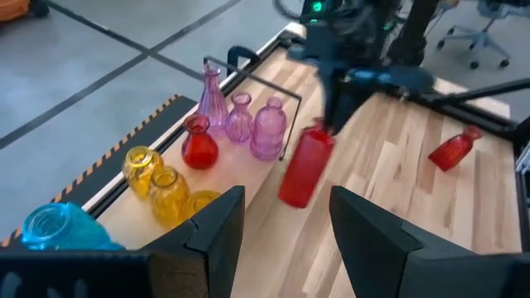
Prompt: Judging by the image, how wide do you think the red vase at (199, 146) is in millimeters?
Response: 53 mm

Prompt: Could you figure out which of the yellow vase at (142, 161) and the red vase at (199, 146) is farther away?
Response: The red vase

